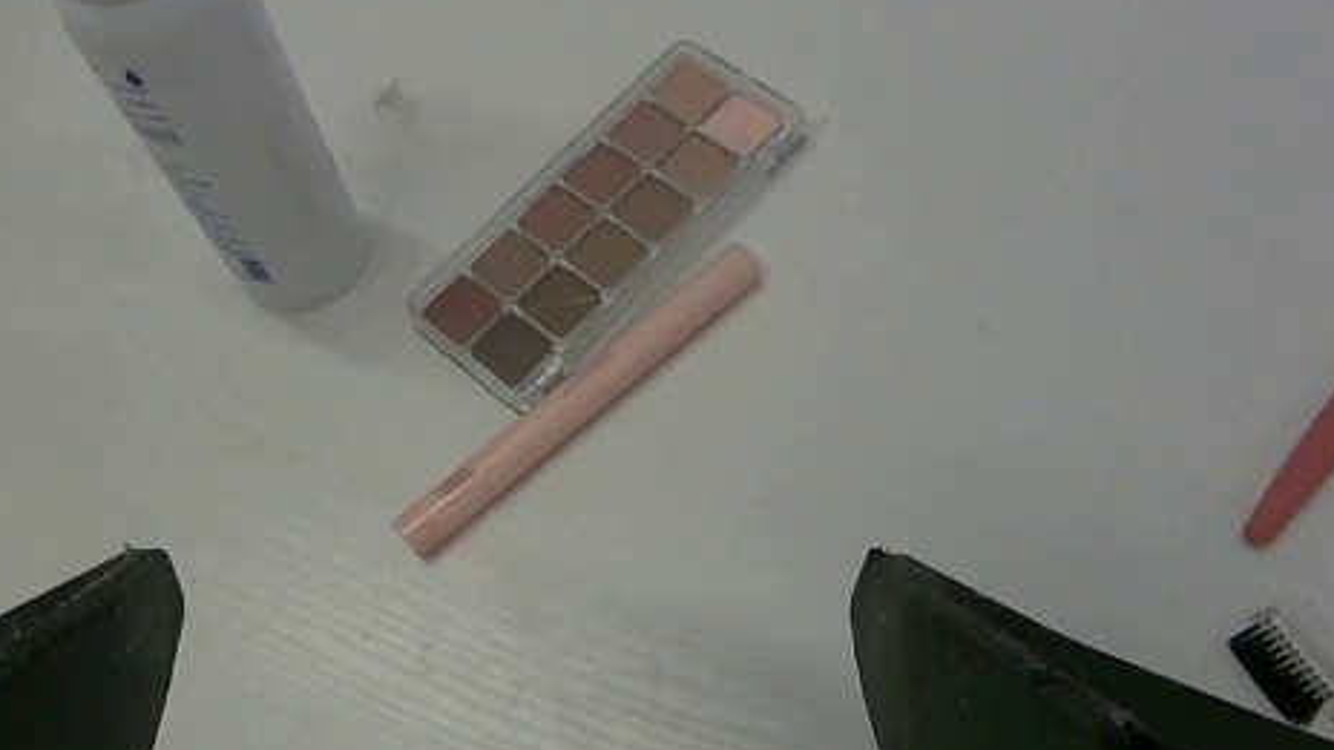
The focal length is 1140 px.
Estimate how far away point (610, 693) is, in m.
0.292
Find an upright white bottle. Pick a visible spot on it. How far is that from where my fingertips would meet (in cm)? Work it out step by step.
Where the fingertips would meet: at (507, 577), depth ≈ 14.9 cm
Upright white bottle: at (202, 79), depth ≈ 26.1 cm
Ahead = object depth - fingertip depth = 26.1 - 14.9 = 11.2 cm
Right of the fingertips ≈ -7.0 cm
Down from the fingertips ≈ -9.9 cm
Straight-line distance = √(ahead² + right² + down²) = √(11.2² + (-7.0)² + (-9.9)²) = 16.5 cm
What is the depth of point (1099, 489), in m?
0.295
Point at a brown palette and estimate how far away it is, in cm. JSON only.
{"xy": [605, 219], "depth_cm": 34.6}
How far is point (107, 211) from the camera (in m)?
0.380
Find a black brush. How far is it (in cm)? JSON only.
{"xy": [1295, 676], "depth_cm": 26.8}
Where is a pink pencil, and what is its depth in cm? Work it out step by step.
Location: (579, 395)
Edge pixels: (406, 544), (754, 256)
Apparent size = √((754 - 406)² + (544 - 256)²) = 452 px
True size ≈ 12.9 cm
Distance = focal length × true size / apparent size = 1140 × 12.9 / 452 = 32.5 cm
